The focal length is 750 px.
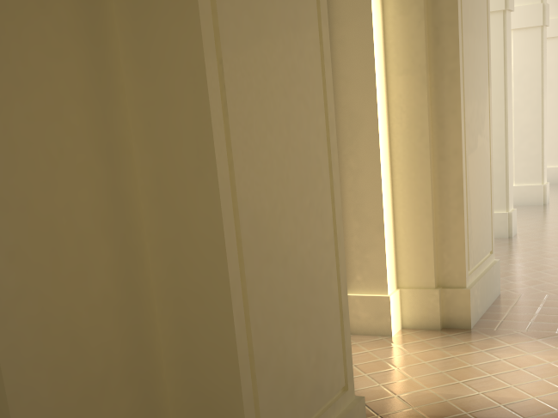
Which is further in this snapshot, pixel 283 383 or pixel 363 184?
pixel 363 184

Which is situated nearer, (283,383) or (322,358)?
(283,383)

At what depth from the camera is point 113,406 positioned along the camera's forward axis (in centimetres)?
345

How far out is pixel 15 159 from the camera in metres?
3.02

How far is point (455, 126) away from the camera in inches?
294

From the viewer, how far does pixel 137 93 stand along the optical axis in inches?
142

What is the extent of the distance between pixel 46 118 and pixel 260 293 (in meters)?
1.31

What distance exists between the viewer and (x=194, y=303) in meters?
3.65

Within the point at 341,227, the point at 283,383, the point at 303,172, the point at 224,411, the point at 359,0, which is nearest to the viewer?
the point at 224,411

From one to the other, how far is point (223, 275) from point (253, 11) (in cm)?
130

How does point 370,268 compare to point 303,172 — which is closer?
point 303,172

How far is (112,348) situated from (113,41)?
1402 millimetres

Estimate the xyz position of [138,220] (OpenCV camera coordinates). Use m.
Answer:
(-0.67, 0.06, 3.68)

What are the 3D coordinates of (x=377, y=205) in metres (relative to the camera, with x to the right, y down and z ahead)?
(0.97, -0.03, 7.52)

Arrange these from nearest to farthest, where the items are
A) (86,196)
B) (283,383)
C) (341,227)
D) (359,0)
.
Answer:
(86,196), (283,383), (341,227), (359,0)

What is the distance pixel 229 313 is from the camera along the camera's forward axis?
11.7 feet

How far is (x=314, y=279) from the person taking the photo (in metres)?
4.37

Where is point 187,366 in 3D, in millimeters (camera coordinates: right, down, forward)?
(-464, 789, 3731)

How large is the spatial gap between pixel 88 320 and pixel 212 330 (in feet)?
1.98

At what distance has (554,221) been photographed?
13.7m

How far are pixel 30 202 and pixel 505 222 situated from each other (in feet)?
34.5

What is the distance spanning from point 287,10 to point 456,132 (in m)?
3.73

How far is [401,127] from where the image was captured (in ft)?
25.0
